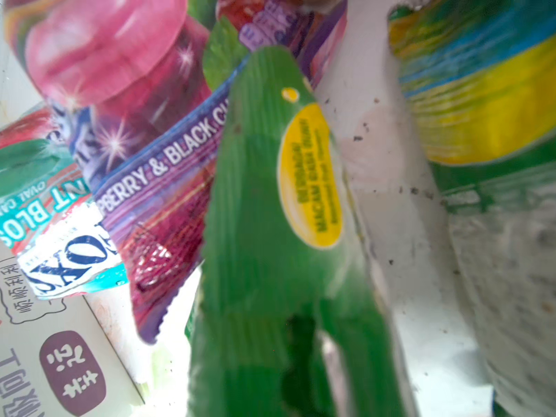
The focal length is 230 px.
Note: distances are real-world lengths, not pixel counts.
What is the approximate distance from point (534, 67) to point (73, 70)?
0.115 m

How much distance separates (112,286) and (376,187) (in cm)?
17.0

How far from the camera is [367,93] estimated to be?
10.0 cm

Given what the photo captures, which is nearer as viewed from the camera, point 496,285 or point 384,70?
point 496,285

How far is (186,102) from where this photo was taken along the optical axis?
0.077 m

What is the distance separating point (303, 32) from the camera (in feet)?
0.298

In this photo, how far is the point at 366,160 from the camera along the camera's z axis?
0.102 meters

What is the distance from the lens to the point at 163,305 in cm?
7.5

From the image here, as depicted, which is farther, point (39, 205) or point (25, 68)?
point (39, 205)

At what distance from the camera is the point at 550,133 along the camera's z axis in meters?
0.045

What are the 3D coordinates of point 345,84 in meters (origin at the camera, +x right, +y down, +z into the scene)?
(0.029, -0.050, 0.104)

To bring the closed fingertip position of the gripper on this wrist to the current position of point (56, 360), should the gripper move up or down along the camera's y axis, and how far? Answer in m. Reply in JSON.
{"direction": "down", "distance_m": 0.065}

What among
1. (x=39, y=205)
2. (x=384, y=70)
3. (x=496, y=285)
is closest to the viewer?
(x=496, y=285)

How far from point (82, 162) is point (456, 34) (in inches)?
4.46

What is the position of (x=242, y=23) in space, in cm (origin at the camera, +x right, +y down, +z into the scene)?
(-1.2, -5.8, 8.2)

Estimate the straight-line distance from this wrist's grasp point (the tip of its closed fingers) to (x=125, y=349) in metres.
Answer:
0.206

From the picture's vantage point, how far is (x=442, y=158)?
7.0 cm

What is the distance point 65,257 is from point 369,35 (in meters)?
0.182

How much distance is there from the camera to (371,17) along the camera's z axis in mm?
97

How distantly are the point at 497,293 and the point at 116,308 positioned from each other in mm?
271

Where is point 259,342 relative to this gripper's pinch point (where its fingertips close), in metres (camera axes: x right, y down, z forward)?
(-0.003, -0.031, -0.047)

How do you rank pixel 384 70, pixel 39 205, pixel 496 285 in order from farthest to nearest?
pixel 39 205
pixel 384 70
pixel 496 285

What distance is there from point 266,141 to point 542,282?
0.070 meters

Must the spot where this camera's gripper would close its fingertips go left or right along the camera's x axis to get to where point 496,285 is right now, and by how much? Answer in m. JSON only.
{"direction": "right", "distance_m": 0.060}

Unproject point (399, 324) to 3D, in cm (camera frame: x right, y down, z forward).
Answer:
(5.4, 4.9, 10.2)

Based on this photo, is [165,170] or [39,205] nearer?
[165,170]

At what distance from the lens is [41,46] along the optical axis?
7.2 cm
